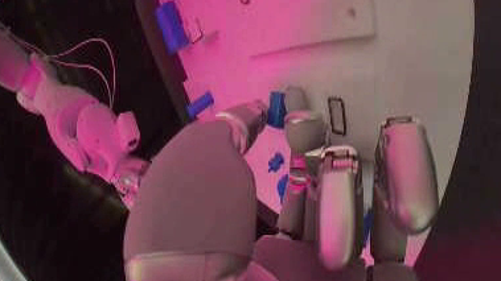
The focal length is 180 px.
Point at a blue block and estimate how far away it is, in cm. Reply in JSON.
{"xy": [169, 23], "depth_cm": 20.6}
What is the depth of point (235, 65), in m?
0.179
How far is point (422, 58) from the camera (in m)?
0.067
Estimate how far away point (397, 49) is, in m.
0.074
